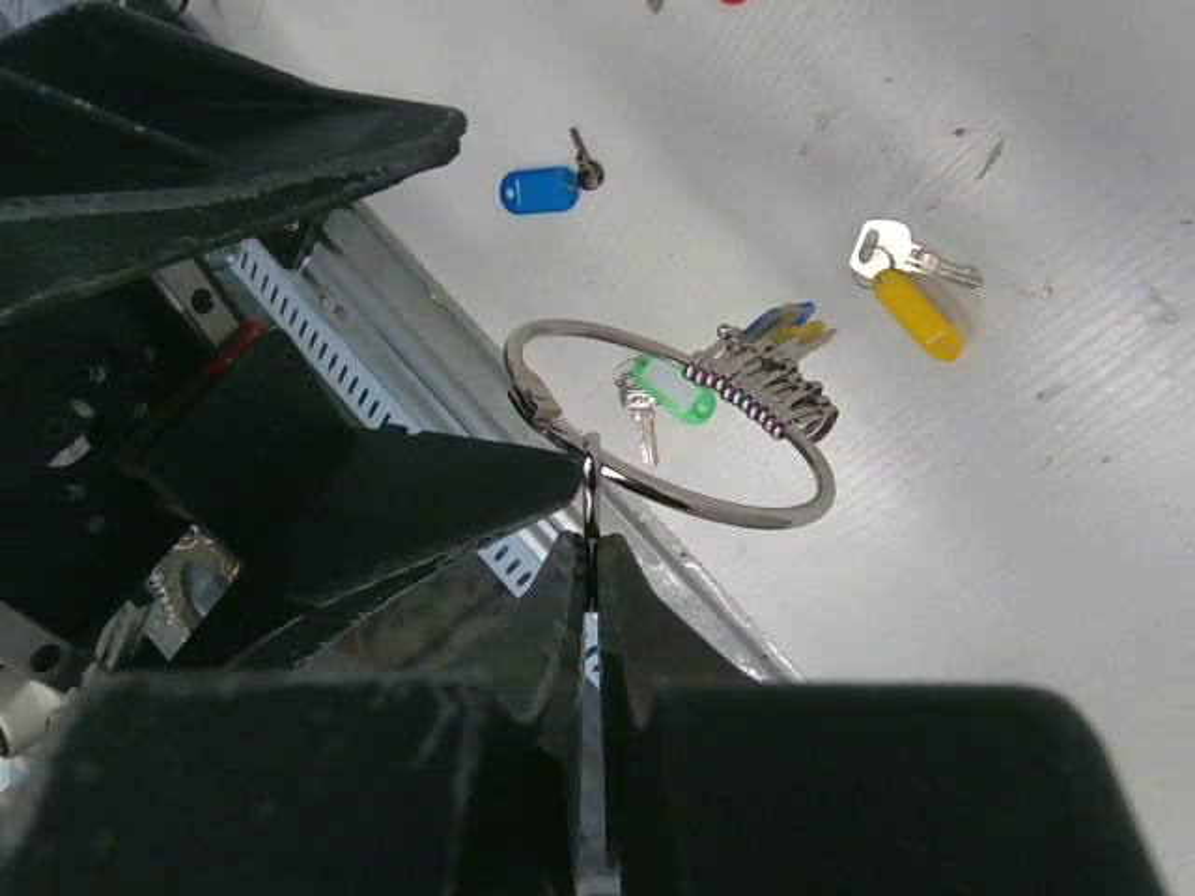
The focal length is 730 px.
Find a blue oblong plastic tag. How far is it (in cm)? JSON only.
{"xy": [536, 191], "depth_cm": 37.7}
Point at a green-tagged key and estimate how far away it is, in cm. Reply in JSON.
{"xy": [691, 402], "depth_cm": 37.7}
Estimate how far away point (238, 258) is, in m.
0.51
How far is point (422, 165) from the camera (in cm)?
11.4
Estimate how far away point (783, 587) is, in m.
0.39
